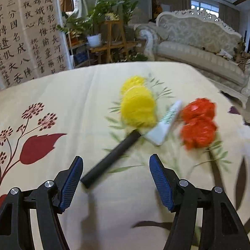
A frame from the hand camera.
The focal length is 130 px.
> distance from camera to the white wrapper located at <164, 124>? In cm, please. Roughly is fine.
18cm
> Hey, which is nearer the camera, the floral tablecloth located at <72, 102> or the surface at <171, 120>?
the surface at <171, 120>
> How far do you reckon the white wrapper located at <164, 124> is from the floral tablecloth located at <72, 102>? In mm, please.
171mm
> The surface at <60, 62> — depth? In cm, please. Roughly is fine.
92cm
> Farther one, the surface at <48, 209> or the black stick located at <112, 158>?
the black stick located at <112, 158>
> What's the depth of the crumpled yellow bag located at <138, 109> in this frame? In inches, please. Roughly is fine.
6in
